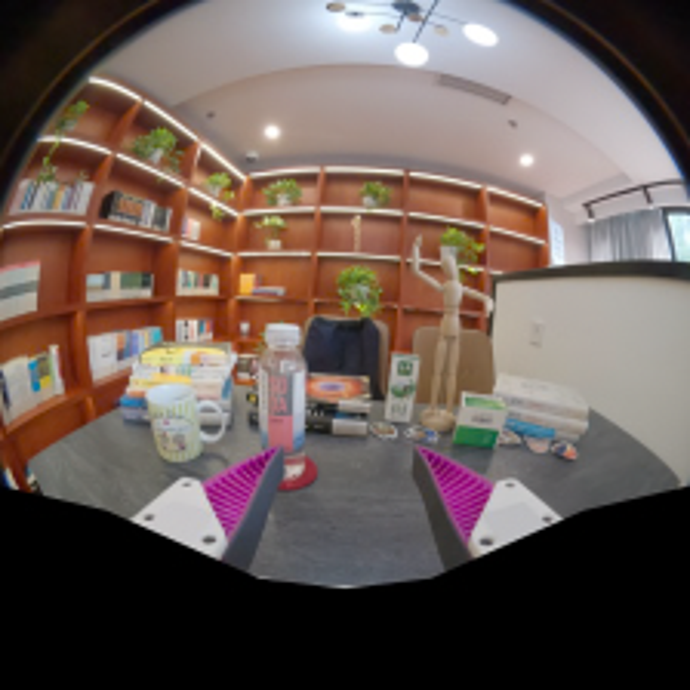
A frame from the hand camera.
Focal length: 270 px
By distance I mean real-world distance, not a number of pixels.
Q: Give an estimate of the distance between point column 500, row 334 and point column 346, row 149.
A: 2047 mm
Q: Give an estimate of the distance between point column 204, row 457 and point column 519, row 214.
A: 3083 mm
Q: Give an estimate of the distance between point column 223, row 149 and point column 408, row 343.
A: 2577 mm
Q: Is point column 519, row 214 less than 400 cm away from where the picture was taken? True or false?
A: true
